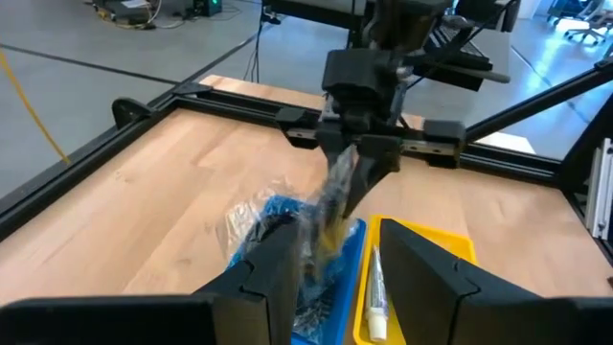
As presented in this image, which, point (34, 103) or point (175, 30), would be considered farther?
point (175, 30)

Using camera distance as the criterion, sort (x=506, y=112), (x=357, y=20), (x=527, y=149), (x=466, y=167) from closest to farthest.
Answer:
(x=506, y=112)
(x=466, y=167)
(x=527, y=149)
(x=357, y=20)

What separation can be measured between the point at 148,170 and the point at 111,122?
1.960 meters

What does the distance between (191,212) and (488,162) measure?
0.490 metres

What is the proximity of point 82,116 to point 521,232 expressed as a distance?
8.161 ft

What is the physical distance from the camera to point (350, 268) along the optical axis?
0.296 m

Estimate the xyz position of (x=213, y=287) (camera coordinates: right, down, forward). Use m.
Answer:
(-0.019, 0.023, 0.063)

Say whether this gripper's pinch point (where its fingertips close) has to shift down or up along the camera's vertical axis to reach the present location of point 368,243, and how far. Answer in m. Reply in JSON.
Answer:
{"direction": "down", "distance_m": 0.051}

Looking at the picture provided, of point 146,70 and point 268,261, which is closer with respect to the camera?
point 268,261

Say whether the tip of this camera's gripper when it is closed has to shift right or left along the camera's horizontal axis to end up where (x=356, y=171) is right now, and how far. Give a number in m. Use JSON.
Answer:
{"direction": "right", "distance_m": 0.032}

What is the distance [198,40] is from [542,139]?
341.2cm

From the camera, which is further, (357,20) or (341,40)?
(341,40)

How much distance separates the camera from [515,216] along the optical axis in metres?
0.462

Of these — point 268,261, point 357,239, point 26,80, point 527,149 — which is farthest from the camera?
point 26,80

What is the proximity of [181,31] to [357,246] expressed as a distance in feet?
13.456

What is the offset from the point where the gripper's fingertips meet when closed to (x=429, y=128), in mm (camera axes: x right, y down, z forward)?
(93, -59, 155)

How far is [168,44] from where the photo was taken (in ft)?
10.743

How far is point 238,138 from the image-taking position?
1.795 ft

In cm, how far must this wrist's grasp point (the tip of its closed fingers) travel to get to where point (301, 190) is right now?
34.9

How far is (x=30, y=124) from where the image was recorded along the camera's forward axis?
1924 millimetres

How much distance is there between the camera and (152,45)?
3202mm

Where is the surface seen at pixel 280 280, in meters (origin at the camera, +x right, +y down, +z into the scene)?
(-0.007, 0.024, 0.071)

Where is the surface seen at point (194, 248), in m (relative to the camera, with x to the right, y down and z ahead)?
(-0.132, 0.085, 0.358)

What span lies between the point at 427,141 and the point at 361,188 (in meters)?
0.070

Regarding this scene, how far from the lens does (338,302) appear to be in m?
0.270

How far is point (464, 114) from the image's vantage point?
7.692ft

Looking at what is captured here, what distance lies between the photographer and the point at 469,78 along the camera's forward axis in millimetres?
796
